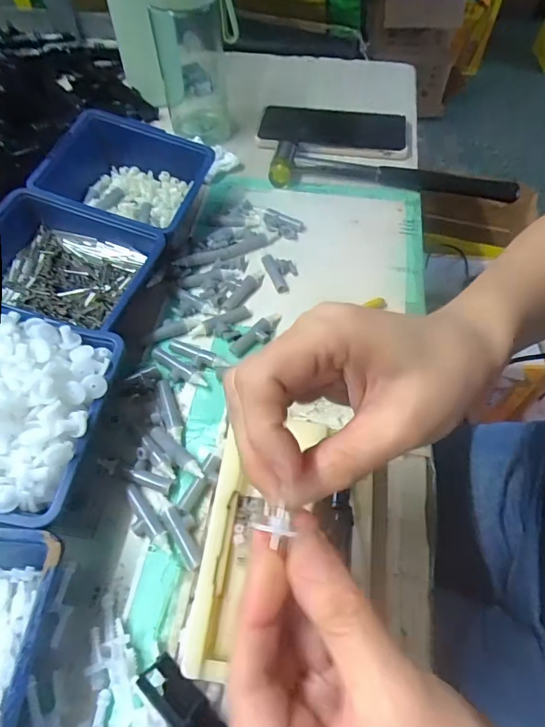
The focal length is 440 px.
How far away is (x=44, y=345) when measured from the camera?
25.7cm

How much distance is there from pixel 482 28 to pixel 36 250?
2298mm

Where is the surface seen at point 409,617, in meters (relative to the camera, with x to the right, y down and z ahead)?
(0.073, 0.135, 0.235)

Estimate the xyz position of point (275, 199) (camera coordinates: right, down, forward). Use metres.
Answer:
(0.003, -0.157, 0.422)

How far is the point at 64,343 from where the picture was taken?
27.1cm

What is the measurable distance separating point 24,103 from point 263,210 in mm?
295

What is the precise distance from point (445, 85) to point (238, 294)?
2227 millimetres

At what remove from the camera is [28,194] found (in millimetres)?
345

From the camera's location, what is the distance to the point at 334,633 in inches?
5.41

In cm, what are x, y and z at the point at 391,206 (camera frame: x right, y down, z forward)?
(11.5, -15.1, 42.4)

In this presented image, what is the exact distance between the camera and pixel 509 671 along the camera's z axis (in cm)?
25.7

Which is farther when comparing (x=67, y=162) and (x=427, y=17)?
(x=427, y=17)

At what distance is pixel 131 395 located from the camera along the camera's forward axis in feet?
1.016

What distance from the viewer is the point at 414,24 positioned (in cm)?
160.6

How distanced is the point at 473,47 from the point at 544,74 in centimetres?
32.0

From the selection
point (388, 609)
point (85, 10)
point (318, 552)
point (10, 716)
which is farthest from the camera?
point (85, 10)

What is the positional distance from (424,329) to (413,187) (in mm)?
320

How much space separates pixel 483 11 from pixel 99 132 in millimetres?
2097

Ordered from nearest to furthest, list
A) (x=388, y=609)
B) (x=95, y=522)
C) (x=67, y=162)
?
(x=388, y=609)
(x=95, y=522)
(x=67, y=162)

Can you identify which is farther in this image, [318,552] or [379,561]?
[379,561]

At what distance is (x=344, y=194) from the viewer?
436 millimetres

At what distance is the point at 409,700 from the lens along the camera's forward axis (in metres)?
0.124

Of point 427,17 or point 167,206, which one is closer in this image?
point 167,206
